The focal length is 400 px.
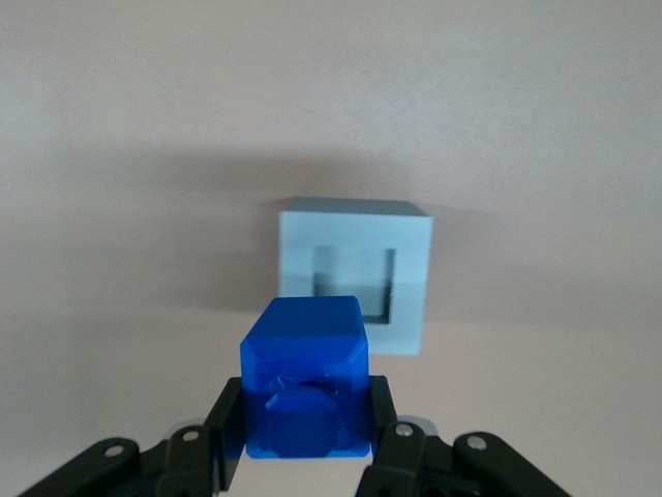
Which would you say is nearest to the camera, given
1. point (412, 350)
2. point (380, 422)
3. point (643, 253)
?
point (380, 422)

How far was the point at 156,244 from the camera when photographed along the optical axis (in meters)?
0.318

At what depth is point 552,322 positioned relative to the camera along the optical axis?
13.08 inches

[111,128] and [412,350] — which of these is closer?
[412,350]

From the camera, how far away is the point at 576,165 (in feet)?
0.995

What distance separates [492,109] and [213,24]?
21.2cm

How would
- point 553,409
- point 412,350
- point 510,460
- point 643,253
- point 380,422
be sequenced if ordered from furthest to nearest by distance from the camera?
point 553,409, point 643,253, point 412,350, point 380,422, point 510,460

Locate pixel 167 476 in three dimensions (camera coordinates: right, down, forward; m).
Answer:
(-0.036, 0.048, 0.084)

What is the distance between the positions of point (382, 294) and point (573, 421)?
242 mm

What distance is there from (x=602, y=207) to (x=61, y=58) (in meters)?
0.423

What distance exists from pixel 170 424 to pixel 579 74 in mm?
438

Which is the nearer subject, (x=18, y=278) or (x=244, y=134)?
(x=244, y=134)

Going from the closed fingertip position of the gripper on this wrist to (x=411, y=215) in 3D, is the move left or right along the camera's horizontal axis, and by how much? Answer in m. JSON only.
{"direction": "right", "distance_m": 0.055}

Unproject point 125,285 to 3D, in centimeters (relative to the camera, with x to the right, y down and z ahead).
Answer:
(-17.2, 3.0, 32.5)

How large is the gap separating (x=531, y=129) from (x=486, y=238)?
88 mm

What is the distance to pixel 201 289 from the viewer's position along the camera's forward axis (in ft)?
1.070

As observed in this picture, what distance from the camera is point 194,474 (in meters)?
0.085

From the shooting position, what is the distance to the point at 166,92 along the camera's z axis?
29.2 centimetres

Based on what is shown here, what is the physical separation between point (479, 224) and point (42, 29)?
0.352 m

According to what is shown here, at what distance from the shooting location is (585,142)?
30.0cm

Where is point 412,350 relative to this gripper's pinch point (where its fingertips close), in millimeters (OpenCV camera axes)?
(59, 12, 101)

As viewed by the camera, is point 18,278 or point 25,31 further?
point 18,278

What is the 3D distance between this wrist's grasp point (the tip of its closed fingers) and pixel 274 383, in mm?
21

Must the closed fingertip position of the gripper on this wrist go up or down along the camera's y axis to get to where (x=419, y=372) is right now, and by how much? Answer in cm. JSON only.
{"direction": "down", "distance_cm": 5.3}

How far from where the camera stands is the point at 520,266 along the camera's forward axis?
321mm

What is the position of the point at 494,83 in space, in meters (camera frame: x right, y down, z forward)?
(0.117, -0.122, 0.290)

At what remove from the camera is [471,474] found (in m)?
0.096
